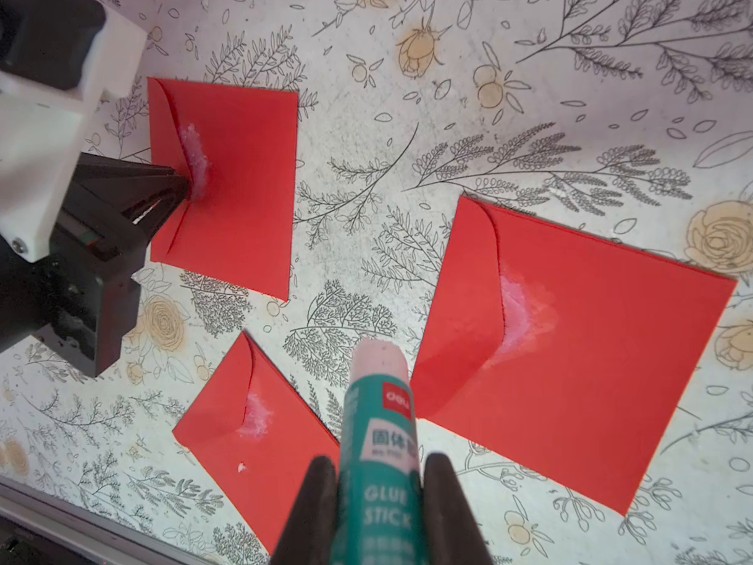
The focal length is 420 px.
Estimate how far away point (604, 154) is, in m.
0.17
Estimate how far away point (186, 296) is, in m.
0.28
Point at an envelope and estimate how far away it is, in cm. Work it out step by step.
Pixel: (571, 326)
Edge pixels: (526, 466), (598, 238)
Apparent size = √((598 - 526)² + (466 - 238)²) = 239 px
Physical size ≈ 10.8 cm
Distance = focal length × physical size / apparent size = 420 × 10.8 / 239 = 19.0 cm
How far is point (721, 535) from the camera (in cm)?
17.3
